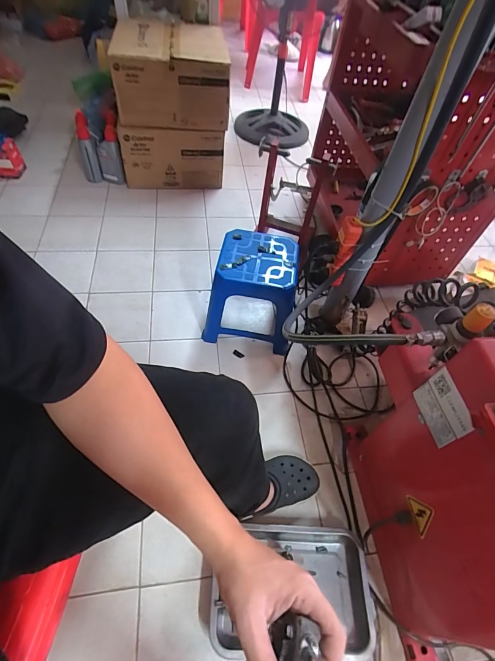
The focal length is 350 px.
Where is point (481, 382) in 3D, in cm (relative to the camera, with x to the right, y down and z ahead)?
(31.7, 7.0, 46.7)

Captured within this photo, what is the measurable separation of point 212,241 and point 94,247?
1.469ft

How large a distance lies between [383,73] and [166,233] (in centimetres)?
101.4

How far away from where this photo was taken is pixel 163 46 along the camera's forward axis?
4.201 ft

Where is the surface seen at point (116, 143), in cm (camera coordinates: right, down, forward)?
(-53.0, -75.9, 140.0)

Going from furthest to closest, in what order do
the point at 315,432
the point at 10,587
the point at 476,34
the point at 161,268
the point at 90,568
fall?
the point at 161,268 → the point at 315,432 → the point at 90,568 → the point at 476,34 → the point at 10,587

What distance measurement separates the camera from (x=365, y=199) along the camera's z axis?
86.8 centimetres

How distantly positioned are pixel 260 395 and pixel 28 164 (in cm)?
156.9

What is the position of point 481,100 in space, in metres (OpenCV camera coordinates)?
(0.502, -0.494, 0.741)

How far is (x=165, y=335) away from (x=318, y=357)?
1.584ft

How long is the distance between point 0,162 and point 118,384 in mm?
1638

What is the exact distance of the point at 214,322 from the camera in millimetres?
1039

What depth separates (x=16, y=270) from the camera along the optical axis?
249mm

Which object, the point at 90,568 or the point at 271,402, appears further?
the point at 271,402

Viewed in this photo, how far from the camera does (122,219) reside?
4.656 ft

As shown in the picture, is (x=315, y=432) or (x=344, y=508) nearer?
(x=344, y=508)

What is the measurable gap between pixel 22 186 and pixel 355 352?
62.88 inches

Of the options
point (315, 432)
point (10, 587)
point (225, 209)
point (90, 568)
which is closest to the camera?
point (10, 587)

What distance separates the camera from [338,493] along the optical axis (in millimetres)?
851

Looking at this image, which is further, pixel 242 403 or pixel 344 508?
pixel 344 508

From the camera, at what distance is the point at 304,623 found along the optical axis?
10.65 inches

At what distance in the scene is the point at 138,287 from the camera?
1.19 metres

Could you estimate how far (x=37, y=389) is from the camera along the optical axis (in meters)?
0.30
